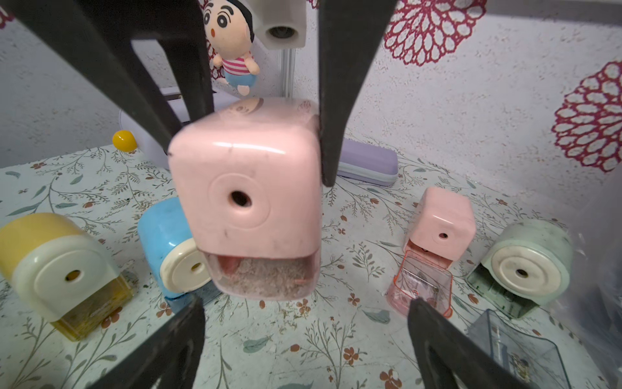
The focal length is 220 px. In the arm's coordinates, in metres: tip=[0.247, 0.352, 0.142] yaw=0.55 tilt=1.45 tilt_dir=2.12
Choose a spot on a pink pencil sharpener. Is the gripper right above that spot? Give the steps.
Pink pencil sharpener: pixel (245, 188)
Going straight down, the gripper lands: below the image
Offset right in the image ≈ -0.025 m
Offset up in the image ≈ 0.009 m
Image right, in the arm's axes = (cos(yaw), sin(yaw)) = (cos(0.55), sin(0.55)) = (0.853, 0.523)
Image up, in the arm's axes = (-sin(yaw), cos(yaw)) = (-0.523, 0.853)
Move = offset right × image right + offset up × image up = -0.025 × (0.853, 0.523) + 0.009 × (-0.523, 0.853) = (-0.026, -0.005) m
Target = tip + move = (0.247, 0.352) + (-0.026, -0.005) = (0.221, 0.347) m
Length of the move = √((-0.026)² + (-0.005)²) = 0.026 m
Lined up (within 0.02 m)? 0.026 ≥ 0.02, so no
